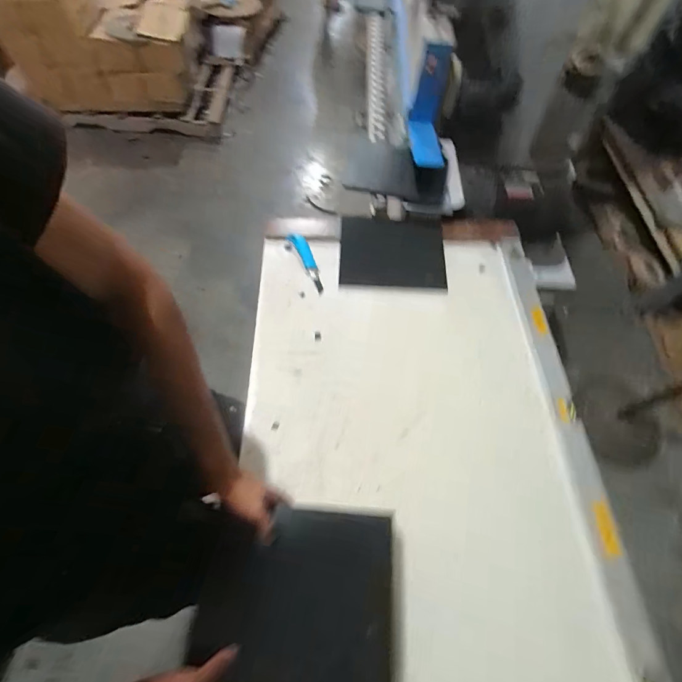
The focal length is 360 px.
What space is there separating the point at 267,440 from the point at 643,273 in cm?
222.3

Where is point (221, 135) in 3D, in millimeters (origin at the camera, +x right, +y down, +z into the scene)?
(-812, -1395, 2469)

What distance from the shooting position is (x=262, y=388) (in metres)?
0.79

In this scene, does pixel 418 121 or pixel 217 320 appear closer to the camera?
pixel 418 121

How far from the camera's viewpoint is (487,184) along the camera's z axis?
1.17 meters

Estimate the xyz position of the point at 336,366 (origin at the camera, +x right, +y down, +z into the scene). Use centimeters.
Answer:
(-1.0, 5.7, 80.4)

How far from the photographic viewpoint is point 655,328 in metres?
1.72

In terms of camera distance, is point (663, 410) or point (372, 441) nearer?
point (372, 441)

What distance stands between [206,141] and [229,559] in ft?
8.72

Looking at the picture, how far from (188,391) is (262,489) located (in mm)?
185

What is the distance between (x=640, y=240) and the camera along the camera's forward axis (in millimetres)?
2059

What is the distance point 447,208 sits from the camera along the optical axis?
39.75 inches

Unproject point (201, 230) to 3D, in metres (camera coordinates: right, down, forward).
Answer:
(-0.765, -0.606, 1.987)

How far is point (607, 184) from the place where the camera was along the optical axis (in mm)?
2183

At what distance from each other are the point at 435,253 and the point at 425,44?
543 mm

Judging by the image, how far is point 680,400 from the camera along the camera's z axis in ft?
5.00

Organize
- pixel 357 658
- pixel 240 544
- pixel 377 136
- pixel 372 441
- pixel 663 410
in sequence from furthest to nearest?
pixel 663 410 → pixel 377 136 → pixel 372 441 → pixel 240 544 → pixel 357 658

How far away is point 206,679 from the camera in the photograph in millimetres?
448

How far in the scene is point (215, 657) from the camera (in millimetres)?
470

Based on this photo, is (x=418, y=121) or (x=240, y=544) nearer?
(x=240, y=544)

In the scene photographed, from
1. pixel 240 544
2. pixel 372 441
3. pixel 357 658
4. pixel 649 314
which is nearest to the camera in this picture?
pixel 357 658

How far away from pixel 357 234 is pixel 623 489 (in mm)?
1532

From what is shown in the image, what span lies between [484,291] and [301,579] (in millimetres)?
731
